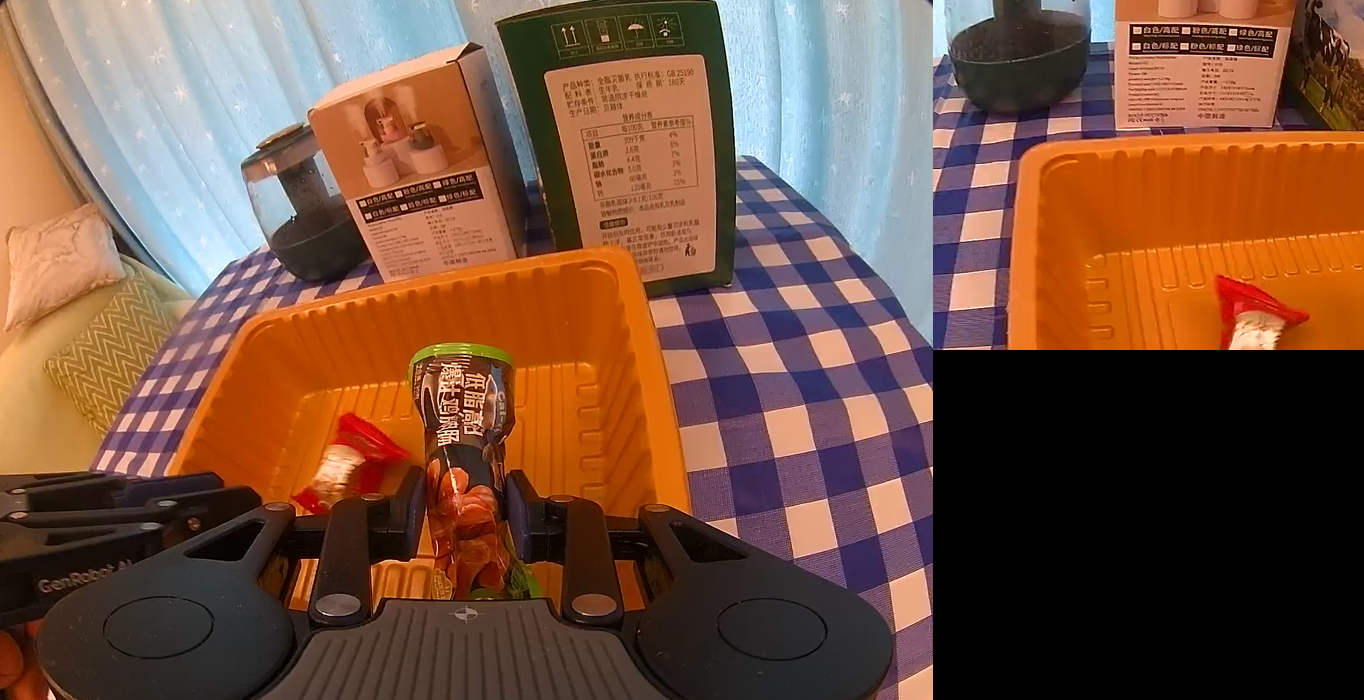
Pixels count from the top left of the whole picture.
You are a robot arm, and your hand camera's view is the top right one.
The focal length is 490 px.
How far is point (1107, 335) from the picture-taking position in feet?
0.818

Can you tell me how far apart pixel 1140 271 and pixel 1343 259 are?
5.06 inches

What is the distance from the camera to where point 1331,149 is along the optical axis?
0.272 meters

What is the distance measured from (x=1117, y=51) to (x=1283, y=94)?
0.174 meters

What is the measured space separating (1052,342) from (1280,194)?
161mm

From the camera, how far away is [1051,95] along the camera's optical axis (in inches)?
16.38

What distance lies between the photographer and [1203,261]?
28.6 cm

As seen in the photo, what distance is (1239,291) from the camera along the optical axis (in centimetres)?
23.1

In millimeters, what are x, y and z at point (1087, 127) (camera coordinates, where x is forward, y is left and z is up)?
(406, 51, 40)

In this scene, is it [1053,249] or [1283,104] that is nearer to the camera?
[1053,249]

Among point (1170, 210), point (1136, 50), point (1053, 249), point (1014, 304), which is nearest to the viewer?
point (1014, 304)

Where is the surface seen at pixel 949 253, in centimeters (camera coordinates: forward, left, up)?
(29.5, 12.9, -4.6)

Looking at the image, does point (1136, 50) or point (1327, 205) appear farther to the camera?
point (1136, 50)

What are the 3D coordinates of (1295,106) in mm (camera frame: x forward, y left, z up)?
(432, -132, 65)

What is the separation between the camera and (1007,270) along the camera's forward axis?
0.935 feet

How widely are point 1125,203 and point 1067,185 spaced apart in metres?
0.036

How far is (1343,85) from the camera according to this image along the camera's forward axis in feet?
1.149

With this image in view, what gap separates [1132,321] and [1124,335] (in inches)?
0.42

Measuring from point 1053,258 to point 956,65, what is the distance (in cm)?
24.5

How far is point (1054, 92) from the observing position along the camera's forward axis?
16.31 inches

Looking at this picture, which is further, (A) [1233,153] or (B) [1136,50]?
(B) [1136,50]

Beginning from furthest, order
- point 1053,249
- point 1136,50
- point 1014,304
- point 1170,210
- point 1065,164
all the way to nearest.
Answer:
point 1136,50
point 1170,210
point 1065,164
point 1053,249
point 1014,304

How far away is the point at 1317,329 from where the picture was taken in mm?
250
